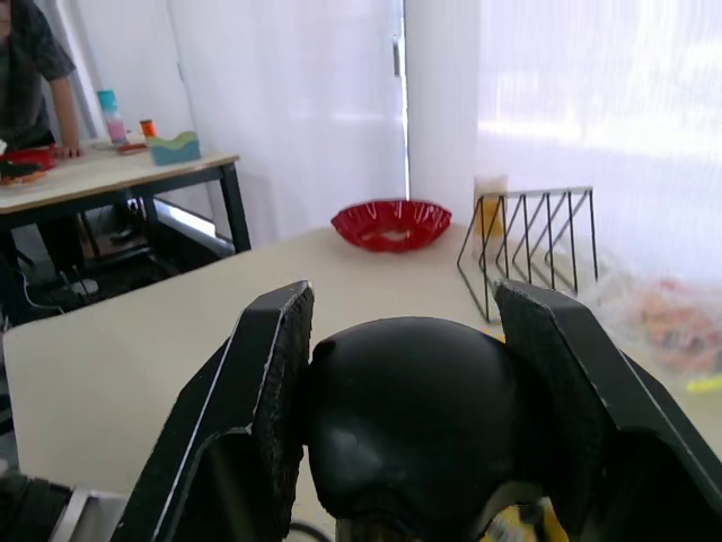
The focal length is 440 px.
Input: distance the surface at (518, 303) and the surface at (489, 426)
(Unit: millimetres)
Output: roughly 29 millimetres
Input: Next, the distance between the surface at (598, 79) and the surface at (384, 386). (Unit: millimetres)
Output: roughly 810 millimetres
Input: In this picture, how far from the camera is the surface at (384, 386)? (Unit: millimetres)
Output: roughly 69 millimetres
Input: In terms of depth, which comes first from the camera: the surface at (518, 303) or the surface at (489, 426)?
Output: the surface at (489, 426)
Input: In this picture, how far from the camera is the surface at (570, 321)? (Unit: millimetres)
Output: roughly 71 millimetres
